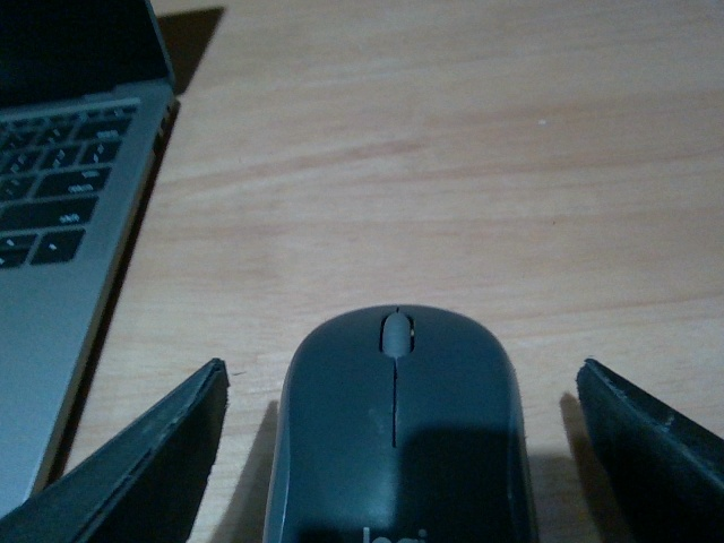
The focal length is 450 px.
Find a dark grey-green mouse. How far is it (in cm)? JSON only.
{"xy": [396, 430], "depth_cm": 8.7}
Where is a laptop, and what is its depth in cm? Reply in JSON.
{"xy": [62, 238], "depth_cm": 16.4}
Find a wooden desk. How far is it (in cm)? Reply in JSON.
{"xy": [453, 170], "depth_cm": 18.6}
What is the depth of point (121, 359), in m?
0.144
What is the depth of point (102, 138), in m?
0.205
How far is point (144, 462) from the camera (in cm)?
6.9
